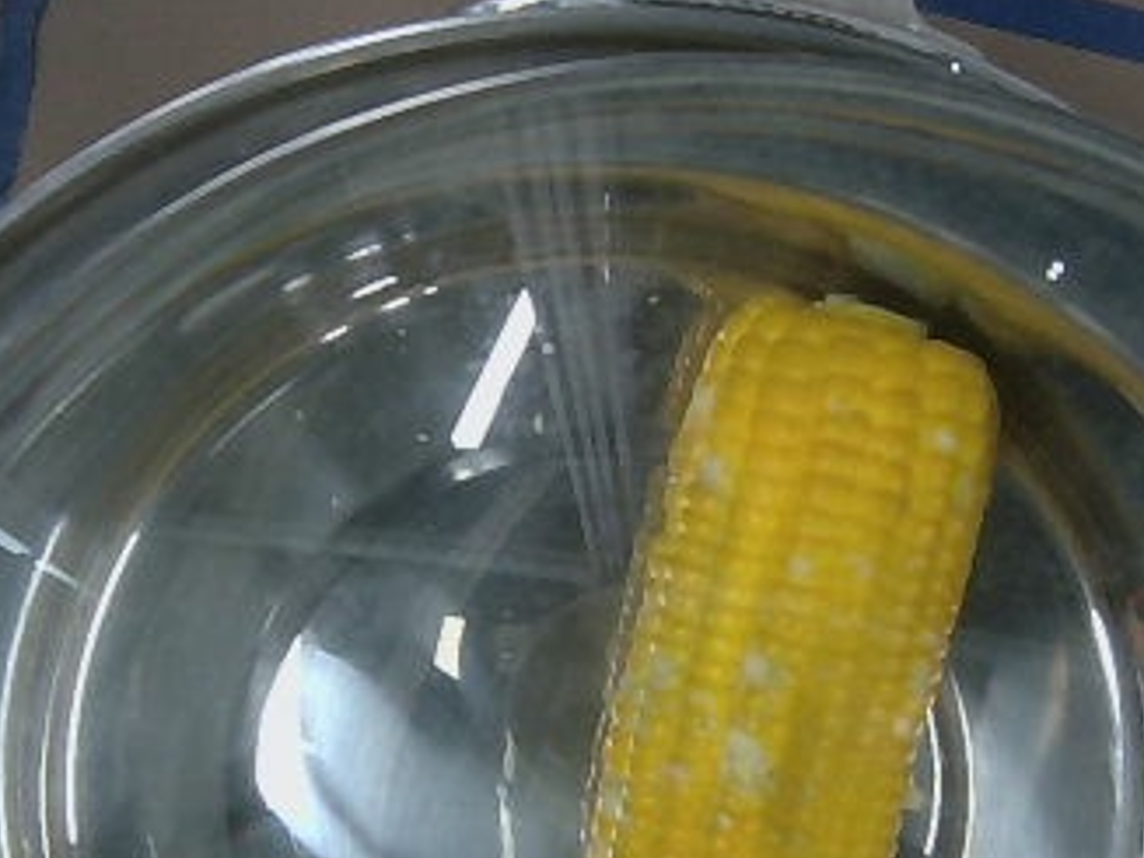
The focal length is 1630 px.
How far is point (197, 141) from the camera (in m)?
0.188
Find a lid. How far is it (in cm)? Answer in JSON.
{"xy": [159, 667], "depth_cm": 25.6}
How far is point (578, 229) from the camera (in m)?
0.225
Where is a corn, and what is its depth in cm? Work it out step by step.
Pixel: (802, 569)
Edges: (639, 576), (941, 652)
Span in pixels = √((941 - 639)² + (652 - 576)²) = 311 px
Real span ≈ 4.7 cm
Distance = focal length × real span / span in pixels = 1630 × 4.7 / 311 = 24.6 cm
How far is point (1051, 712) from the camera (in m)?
0.280
